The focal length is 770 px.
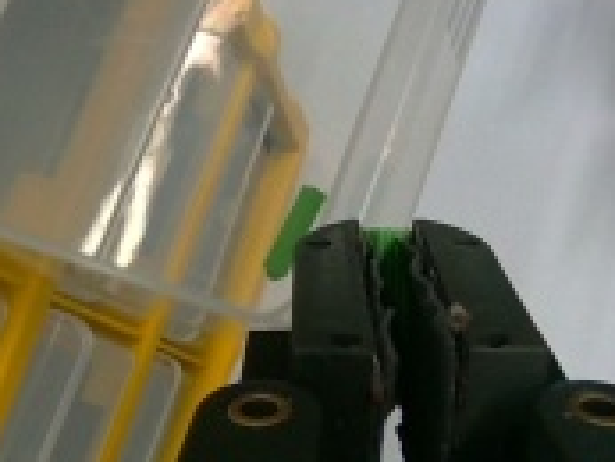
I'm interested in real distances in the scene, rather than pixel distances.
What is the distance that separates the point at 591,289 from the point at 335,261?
32.9 cm

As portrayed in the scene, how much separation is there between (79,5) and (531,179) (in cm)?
30.5

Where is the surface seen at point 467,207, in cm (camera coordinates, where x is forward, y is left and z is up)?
(41.6, -8.6, 1.2)

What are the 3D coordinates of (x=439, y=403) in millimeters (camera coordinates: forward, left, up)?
(82, -14, -19)

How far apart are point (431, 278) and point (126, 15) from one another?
4.86 inches

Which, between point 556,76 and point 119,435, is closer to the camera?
point 119,435

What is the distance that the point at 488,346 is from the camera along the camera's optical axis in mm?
79

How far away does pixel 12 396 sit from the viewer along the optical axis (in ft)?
0.678

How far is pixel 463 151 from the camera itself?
1.396 feet

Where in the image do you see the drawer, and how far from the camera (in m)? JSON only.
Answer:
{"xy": [94, 51], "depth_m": 0.177}

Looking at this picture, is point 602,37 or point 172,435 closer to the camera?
point 172,435

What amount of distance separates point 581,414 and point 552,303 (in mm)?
342

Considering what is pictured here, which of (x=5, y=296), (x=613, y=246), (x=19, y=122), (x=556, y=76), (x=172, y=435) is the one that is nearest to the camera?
(x=19, y=122)

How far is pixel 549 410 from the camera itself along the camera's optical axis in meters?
0.071

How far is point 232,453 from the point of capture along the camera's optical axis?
66mm

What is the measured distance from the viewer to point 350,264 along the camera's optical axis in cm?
10.1

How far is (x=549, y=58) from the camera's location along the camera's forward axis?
1.428ft

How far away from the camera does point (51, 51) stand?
15.9 centimetres
